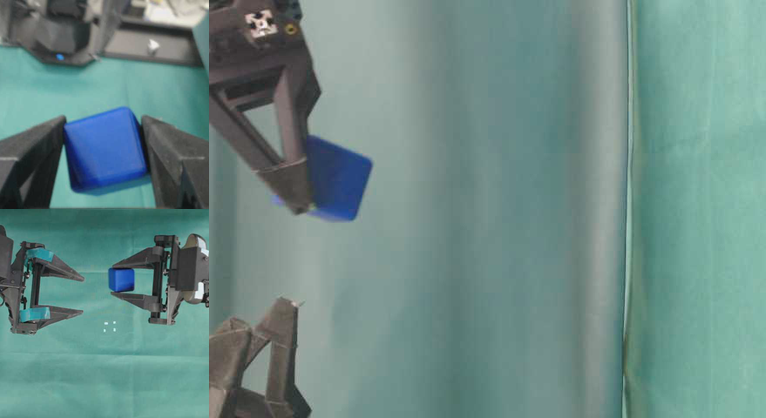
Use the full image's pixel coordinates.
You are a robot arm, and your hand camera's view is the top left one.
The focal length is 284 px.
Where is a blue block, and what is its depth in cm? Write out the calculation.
Location: (105, 149)
Edges: (66, 160), (144, 143)
Span in pixels = sqrt((144 - 66)^2 + (160 - 143)^2) = 80 px
Actual span: about 3.8 cm
Distance = focal length * actual span / span in pixels = 284 * 3.8 / 80 = 13.5 cm
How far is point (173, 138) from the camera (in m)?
0.107
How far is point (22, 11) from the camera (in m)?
0.579
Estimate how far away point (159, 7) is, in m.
0.754
